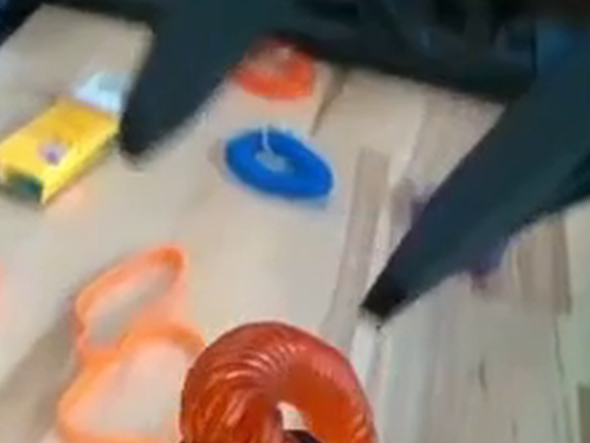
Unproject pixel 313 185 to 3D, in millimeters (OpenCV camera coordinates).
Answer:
(7, -16, 422)

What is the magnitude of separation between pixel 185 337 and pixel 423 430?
9.4cm

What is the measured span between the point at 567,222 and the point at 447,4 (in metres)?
0.279

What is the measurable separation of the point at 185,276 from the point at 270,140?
11.2 cm

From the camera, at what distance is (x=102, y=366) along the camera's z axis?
30.9 cm

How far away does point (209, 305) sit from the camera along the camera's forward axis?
1.141ft

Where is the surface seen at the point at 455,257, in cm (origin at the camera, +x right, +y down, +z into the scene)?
(1.9, 0.5, 10.9)

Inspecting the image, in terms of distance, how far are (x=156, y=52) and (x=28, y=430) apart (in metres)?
0.202

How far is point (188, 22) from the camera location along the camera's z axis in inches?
4.62

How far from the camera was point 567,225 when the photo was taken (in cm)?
43.9

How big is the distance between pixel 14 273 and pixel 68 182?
0.069m

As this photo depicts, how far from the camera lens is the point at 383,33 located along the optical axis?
532mm

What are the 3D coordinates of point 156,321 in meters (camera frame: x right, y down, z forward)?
(-0.055, 0.039, 0.333)

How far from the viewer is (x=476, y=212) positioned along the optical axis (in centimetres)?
11.1

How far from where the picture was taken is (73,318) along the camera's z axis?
12.93 inches

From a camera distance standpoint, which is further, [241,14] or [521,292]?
[521,292]

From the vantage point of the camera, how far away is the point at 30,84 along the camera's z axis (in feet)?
1.529

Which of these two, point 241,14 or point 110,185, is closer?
point 241,14

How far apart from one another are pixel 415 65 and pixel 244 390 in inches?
17.89

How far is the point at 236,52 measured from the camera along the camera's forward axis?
0.130 metres
